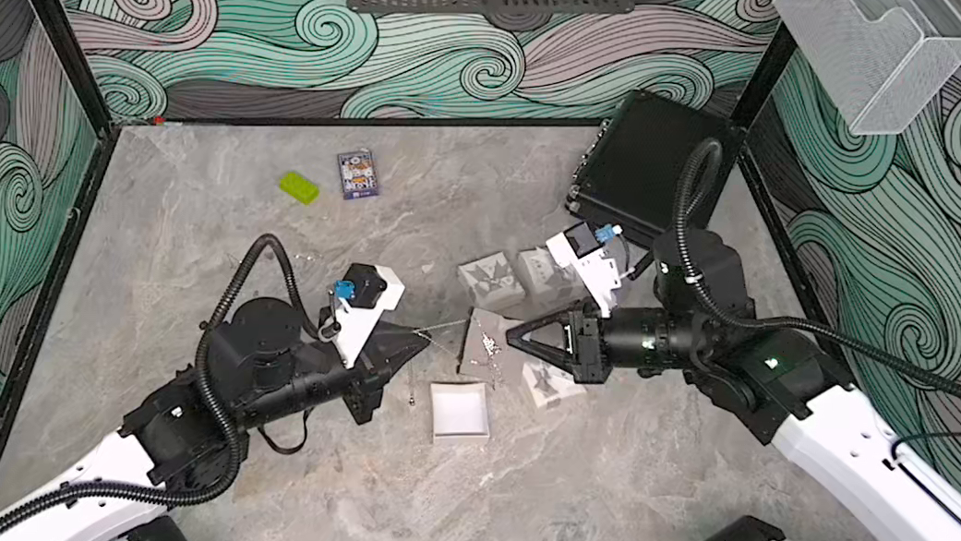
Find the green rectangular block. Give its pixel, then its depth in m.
(294, 183), 1.122 m
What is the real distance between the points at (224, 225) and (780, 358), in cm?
80.7
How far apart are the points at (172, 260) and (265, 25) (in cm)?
41.5
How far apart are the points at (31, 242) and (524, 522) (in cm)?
82.4
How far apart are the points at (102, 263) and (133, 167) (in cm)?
20.3
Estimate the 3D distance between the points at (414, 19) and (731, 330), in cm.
72.3
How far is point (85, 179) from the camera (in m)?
1.22
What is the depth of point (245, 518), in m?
0.81
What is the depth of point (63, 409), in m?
0.90
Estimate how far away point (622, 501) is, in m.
0.82
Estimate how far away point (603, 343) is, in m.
0.63
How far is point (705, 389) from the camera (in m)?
0.56
